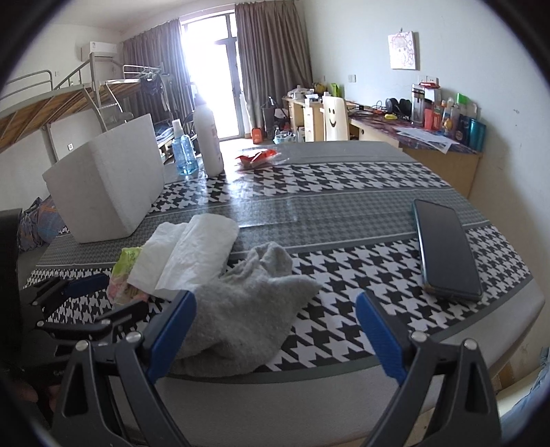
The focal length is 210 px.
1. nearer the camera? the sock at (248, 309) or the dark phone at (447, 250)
sock
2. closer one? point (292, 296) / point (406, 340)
point (406, 340)
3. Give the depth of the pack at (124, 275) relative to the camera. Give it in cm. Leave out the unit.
16.5
